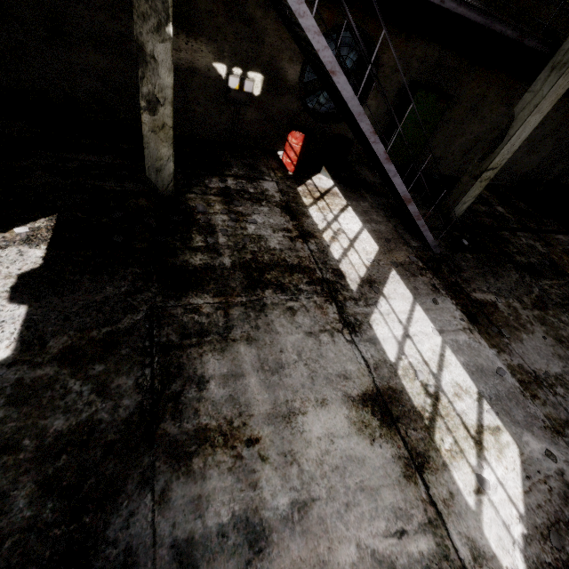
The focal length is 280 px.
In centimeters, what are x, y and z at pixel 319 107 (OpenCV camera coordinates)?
(98, -497, 797)

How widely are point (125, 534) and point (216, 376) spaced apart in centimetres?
155

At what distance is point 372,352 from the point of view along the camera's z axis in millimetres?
4371

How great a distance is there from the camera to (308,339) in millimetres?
4223

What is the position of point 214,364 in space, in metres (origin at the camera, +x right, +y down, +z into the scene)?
(-0.88, 1.00, 3.58)

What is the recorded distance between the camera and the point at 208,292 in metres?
4.31

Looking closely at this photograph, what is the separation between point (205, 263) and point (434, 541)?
4489mm

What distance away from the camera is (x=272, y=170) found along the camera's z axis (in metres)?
7.56

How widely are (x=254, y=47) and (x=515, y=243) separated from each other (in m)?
9.00

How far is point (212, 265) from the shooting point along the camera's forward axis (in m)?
4.69

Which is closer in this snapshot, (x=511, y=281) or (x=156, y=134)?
(x=156, y=134)

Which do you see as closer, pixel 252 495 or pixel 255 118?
pixel 252 495

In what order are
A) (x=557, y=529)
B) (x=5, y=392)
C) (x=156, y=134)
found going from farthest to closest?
(x=156, y=134), (x=557, y=529), (x=5, y=392)

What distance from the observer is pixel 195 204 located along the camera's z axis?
5.66 meters

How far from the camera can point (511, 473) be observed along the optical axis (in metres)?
3.67

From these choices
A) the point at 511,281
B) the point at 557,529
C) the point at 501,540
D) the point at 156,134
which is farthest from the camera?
the point at 511,281

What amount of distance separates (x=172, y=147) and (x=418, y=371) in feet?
17.9

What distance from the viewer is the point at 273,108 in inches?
301

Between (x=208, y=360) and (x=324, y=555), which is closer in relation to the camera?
(x=324, y=555)

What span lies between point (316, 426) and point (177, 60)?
7833 mm

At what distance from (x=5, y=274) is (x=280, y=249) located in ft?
13.0

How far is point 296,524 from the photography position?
2732mm

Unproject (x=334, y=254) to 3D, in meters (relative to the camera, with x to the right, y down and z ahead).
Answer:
(1.02, -0.61, 5.79)
